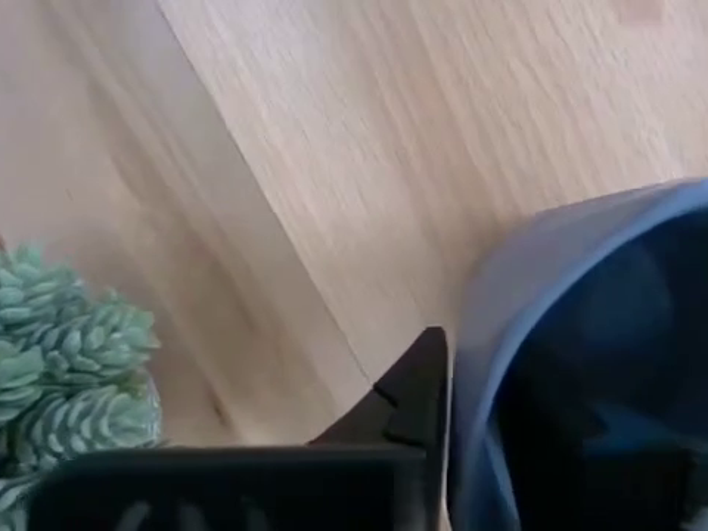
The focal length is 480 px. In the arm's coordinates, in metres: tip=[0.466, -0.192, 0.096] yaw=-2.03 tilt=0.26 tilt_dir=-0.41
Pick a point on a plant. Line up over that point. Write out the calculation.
Plant: at (49, 345)
Where the gripper would land: (458, 306)
Offset right in the image ≈ -0.105 m
Offset up in the image ≈ -0.003 m
Image right, in the arm's axes = (cos(yaw), sin(yaw)) = (cos(-2.03), sin(-2.03)) = (-0.443, -0.896)
Image up, in the arm's axes = (-sin(yaw), cos(yaw)) = (0.896, -0.443)
Move = offset right × image right + offset up × image up = -0.105 × (-0.443, -0.896) + (-0.003) × (0.896, -0.443) = (0.044, 0.095) m
Goal = tip + move = (0.466, -0.192) + (0.044, 0.095) = (0.510, -0.097) m
Distance to move = √(0.044² + 0.095²) = 0.105 m
Already lined up (within 0.02 m)? 0.105 ≥ 0.02, so no
